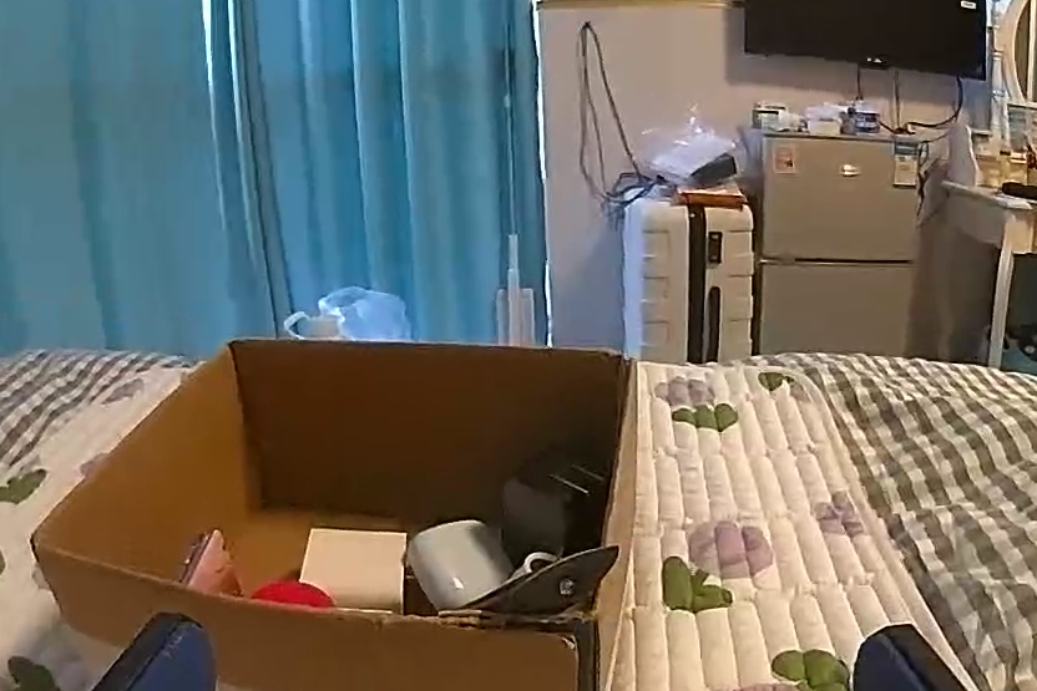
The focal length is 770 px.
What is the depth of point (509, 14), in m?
1.985
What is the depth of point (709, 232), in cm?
168.7
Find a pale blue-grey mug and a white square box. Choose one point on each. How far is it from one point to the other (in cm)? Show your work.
Pale blue-grey mug: at (459, 560), depth ~ 35.8 cm
White square box: at (355, 563), depth ~ 36.0 cm
Gap in the image plane ~ 5.1 cm
Depth gap = 36.0 - 35.8 = 0.2 cm
Total distance = sqrt(gap in the image plane**2 + depth gap**2) = sqrt(5.1**2 + 0.2**2) = 5.1 cm
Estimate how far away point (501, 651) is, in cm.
22.3
